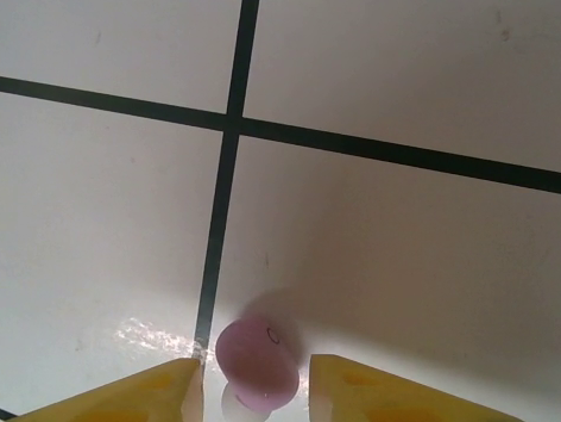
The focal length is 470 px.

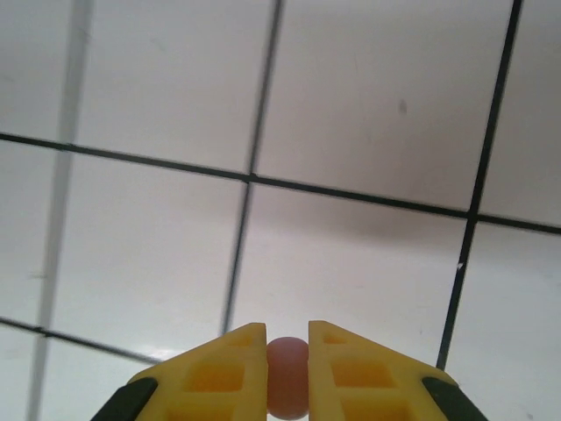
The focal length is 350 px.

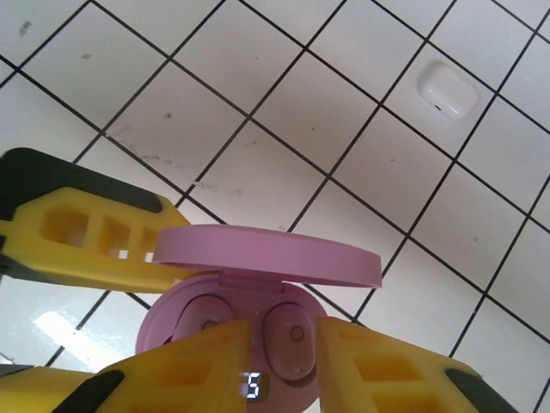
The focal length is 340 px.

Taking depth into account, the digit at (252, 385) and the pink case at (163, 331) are 0.029 m apart.
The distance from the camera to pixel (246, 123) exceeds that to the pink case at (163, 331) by 0.248 m.
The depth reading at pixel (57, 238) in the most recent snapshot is 0.083 m.
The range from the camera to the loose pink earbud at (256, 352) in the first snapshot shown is 0.107 m.
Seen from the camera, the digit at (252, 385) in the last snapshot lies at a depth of 0.093 m.
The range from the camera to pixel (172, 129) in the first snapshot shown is 0.110 m.
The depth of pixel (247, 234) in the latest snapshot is 0.072 m.
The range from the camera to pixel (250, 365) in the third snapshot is 0.094 m.
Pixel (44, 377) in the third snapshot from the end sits 0.133 m from the camera.
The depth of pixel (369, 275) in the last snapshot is 0.083 m.
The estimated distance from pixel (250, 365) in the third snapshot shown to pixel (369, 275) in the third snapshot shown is 0.042 m.
